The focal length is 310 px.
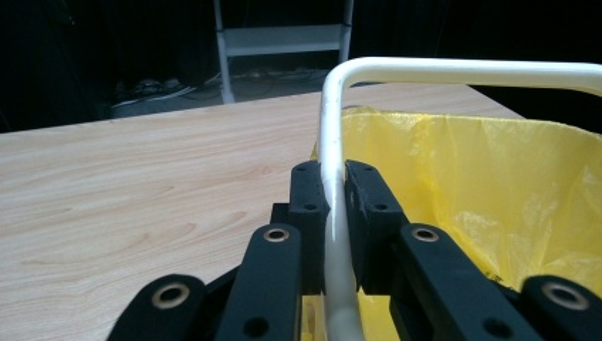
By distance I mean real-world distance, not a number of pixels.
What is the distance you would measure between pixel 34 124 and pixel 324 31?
148.6cm

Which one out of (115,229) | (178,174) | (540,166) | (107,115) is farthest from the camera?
(107,115)

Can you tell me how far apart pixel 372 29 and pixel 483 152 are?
2.152m

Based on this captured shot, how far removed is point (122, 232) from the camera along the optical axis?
0.942 feet

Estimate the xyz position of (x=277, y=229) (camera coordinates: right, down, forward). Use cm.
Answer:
(-0.6, 1.4, 7.3)

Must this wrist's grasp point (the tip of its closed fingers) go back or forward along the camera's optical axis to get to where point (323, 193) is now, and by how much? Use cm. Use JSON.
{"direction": "back", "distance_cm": 2.7}

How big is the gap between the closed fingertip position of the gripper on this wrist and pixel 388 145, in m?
0.090

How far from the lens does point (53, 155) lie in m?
0.370

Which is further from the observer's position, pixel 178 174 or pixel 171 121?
pixel 171 121

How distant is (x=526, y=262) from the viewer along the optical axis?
200 millimetres

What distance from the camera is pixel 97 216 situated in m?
0.300

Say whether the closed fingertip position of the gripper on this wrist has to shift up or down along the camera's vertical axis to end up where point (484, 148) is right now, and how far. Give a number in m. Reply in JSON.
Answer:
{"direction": "up", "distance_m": 0.022}

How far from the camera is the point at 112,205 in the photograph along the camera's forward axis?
0.313m

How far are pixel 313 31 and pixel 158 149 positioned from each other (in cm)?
165.7

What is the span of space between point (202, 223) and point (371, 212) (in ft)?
0.835

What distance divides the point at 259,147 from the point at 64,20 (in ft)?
3.926

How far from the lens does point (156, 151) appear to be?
0.384 metres

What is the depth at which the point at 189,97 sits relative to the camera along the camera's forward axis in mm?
1822

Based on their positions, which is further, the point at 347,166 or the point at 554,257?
the point at 554,257

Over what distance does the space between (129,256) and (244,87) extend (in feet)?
5.949

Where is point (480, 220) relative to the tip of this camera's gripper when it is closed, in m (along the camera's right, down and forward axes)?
(0.110, 0.026, 0.091)

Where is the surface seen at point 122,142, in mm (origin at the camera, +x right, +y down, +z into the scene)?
(-231, -37, 395)

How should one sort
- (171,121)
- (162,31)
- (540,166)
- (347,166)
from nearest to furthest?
(347,166) → (540,166) → (171,121) → (162,31)

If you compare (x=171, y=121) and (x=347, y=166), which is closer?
(x=347, y=166)

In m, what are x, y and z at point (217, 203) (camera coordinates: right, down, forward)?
(-0.087, 0.034, 0.319)

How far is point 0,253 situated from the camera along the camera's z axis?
26.5cm

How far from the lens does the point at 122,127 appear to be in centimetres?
42.4
